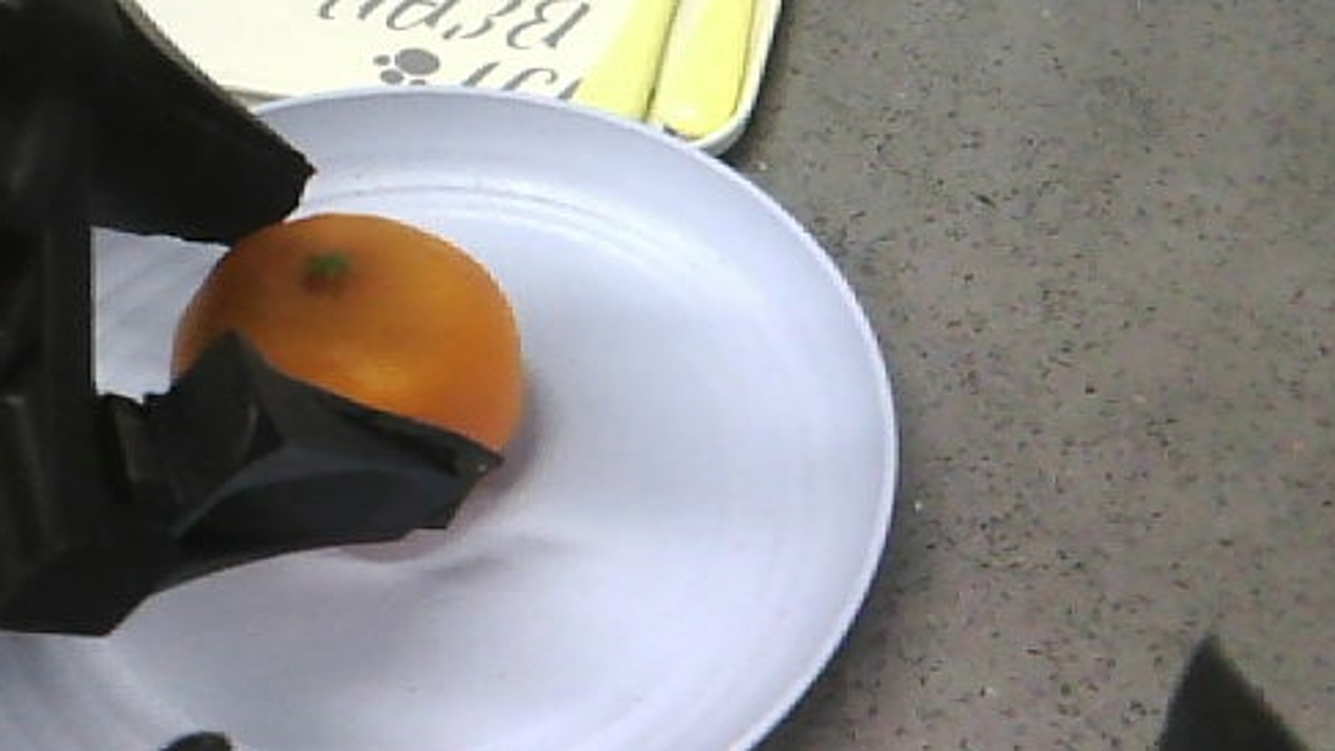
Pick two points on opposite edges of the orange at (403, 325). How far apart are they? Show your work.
Actual size ~ 6.7 cm
Edges: (206, 278), (520, 354)
Apparent size = sqrt((520 - 206)**2 + (354 - 278)**2) = 323 px
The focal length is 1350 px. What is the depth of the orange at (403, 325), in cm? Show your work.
Depth = focal length * actual size / apparent size = 1350 * 6.7 / 323 = 28.0 cm
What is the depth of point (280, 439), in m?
0.210
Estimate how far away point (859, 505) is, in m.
0.294
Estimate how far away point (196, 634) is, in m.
0.298
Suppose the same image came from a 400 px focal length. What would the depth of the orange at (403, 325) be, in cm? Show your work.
Depth = focal length * actual size / apparent size = 400 * 6.7 / 323 = 8.3 cm
